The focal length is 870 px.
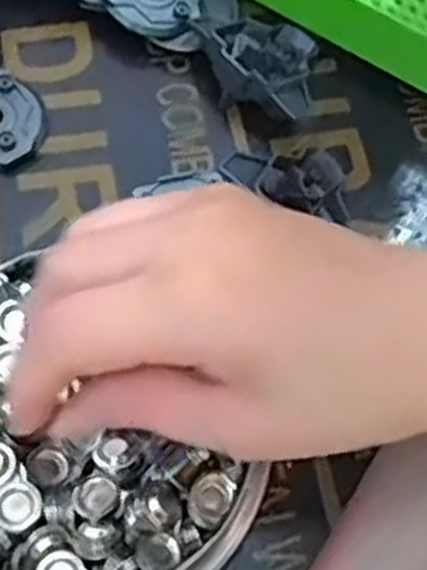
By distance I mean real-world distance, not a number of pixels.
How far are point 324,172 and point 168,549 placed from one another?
14.9cm

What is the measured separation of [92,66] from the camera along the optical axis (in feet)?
1.16

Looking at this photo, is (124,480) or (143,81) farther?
(143,81)

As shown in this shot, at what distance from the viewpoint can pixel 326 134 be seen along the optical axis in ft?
1.13

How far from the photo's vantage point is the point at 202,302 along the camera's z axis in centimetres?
20.6

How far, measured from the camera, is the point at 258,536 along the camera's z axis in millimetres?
282

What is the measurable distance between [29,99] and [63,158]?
0.095ft

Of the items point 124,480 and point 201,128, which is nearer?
point 124,480

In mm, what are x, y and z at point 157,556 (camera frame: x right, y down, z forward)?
(-16, 79, 263)

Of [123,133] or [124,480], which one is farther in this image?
[123,133]

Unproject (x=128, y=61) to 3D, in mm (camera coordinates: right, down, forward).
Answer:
(-35, -93, 355)

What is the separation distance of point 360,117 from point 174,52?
3.16 inches

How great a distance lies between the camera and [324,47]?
1.155ft

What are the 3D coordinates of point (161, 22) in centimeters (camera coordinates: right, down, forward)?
(-2.1, -10.6, 34.6)

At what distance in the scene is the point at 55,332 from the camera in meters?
0.22

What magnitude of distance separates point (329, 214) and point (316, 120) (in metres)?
0.04

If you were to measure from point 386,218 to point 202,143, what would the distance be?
7.7 centimetres

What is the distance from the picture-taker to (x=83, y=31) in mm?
358

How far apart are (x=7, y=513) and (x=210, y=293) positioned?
0.10 m

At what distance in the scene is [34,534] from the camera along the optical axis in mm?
262

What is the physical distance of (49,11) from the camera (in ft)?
1.19
